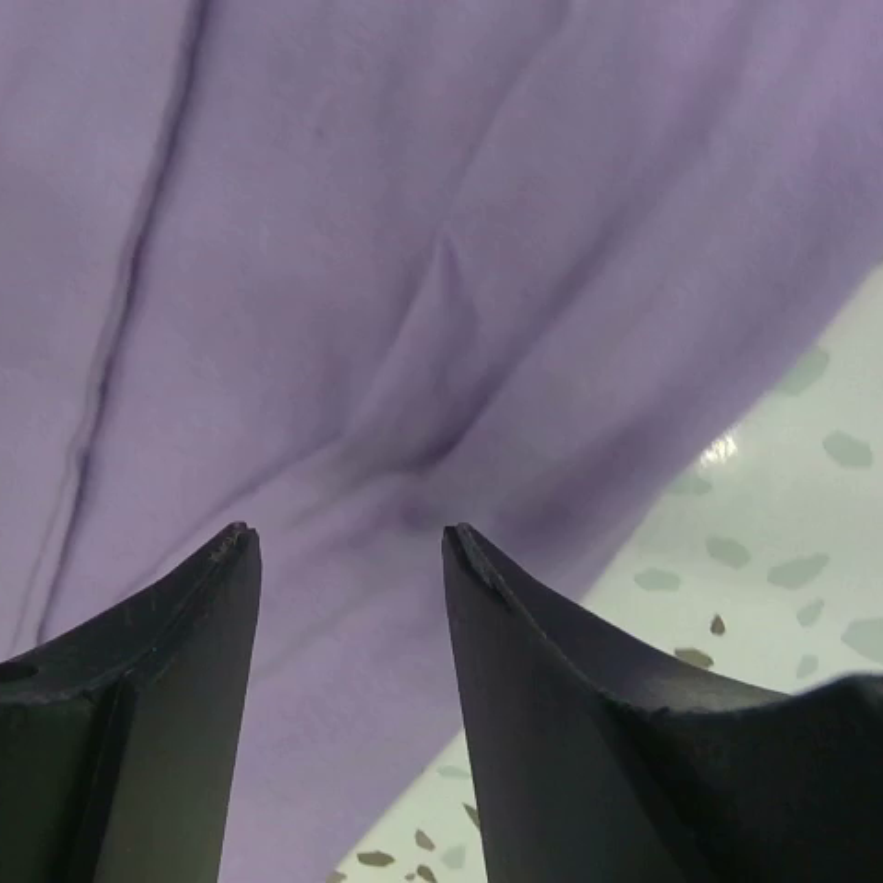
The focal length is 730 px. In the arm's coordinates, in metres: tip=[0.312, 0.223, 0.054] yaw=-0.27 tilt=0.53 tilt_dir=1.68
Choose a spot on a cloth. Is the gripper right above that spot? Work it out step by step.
Cloth: at (122, 276)
Spot straight below the gripper: (378, 474)
Offset right in the picture ~ -0.066 m
Offset up in the picture ~ 0.046 m
Picture right, in the arm's axes = (cos(yaw), sin(yaw)) = (cos(-0.27), sin(-0.27)) = (0.964, -0.267)
Picture up, in the arm's axes = (-sin(yaw), cos(yaw)) = (0.267, 0.964)
Move = offset right * picture right + offset up * picture up = -0.066 * (0.964, -0.267) + 0.046 * (0.267, 0.964) = (-0.051, 0.062) m
Target = tip + move = (0.312, 0.223) + (-0.051, 0.062) = (0.261, 0.285) m
Distance to move = sqrt((-0.051)**2 + 0.062**2) = 0.080 m
Lined up (within 0.02 m)? 0.080 >= 0.02, so no
